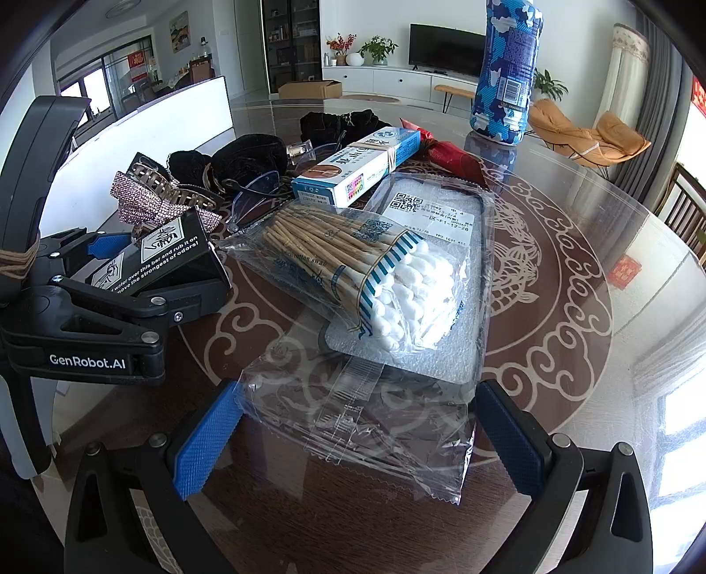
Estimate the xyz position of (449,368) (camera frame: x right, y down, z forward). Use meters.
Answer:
(0.043, 0.031, 0.120)

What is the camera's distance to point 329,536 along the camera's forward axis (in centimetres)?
7.9

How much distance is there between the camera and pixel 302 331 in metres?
0.14

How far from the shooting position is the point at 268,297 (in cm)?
14.7

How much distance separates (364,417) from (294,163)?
21.2 cm

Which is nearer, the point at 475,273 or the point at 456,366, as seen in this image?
the point at 456,366

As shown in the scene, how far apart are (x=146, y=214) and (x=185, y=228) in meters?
0.04

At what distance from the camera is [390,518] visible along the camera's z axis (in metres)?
0.08

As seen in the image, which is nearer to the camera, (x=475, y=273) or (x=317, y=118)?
(x=475, y=273)

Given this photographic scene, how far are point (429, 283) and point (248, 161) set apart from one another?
170 millimetres

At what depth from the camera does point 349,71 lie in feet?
6.75

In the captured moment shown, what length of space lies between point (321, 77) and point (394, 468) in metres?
3.39

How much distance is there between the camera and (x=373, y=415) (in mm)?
110

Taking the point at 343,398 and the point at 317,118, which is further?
the point at 317,118

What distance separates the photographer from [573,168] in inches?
12.20

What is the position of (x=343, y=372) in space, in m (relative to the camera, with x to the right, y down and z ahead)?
(-0.006, 0.031, 0.122)

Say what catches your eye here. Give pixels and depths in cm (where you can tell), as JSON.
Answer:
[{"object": "round glass table", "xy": [573, 309]}, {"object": "clear plastic bag", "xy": [371, 424]}, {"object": "red packet", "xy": [450, 155], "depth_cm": 21.8}, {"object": "tall blue camouflage bottle", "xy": [508, 71]}, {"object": "white labelled pouch", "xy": [437, 221], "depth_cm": 17.7}]

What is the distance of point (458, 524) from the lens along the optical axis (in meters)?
0.08
